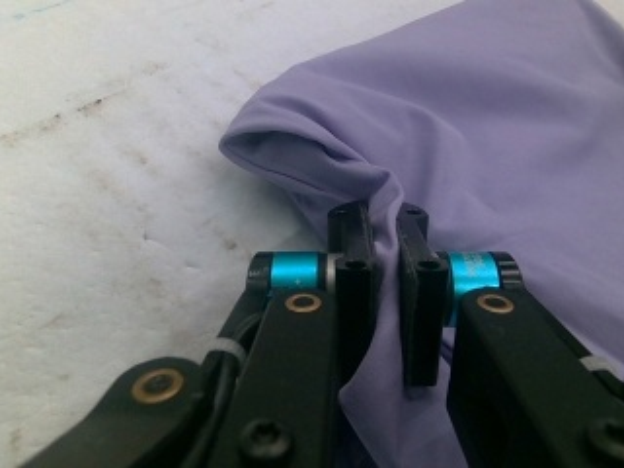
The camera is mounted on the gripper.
Q1. Which is closer to where the photo was taken from, the point at (174, 51) or the point at (433, 281)?
A1. The point at (433, 281)

Q2. Is the point at (474, 90) at a shallower depth than the point at (320, 180)? Reply YES or NO.
A2. NO

Q3. Say whether the point at (80, 326) is located less than 0.2 m from the camera that shot this. Reply YES or NO.
A3. YES

Q4. What distance is the point at (574, 135) from the camera at?
A4. 0.150 m

